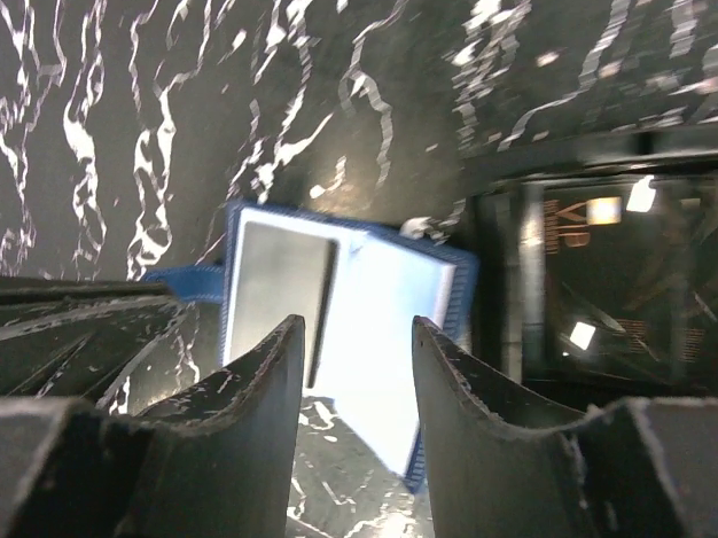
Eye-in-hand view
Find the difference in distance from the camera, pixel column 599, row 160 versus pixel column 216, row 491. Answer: 72 mm behind.
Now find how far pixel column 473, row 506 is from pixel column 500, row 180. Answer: 126 mm
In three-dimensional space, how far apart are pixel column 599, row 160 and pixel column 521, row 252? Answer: Approximately 53 mm.
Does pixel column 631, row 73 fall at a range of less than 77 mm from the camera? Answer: no
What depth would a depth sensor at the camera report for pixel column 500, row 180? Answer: The depth is 168 mm.
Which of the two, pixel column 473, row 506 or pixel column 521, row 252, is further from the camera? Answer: It's pixel column 521, row 252.
